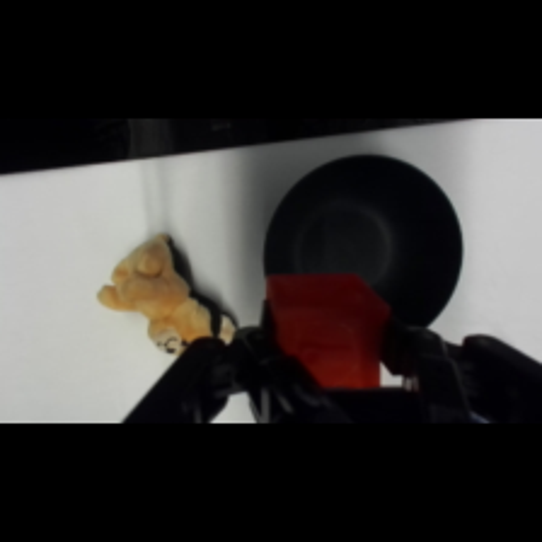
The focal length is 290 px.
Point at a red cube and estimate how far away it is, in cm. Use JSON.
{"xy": [327, 330], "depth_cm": 13.1}
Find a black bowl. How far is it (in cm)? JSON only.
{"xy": [364, 235], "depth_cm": 31.4}
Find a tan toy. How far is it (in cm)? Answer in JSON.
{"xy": [156, 293], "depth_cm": 26.5}
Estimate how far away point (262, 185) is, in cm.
31.2
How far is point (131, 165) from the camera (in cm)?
31.2
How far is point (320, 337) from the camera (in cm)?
13.1
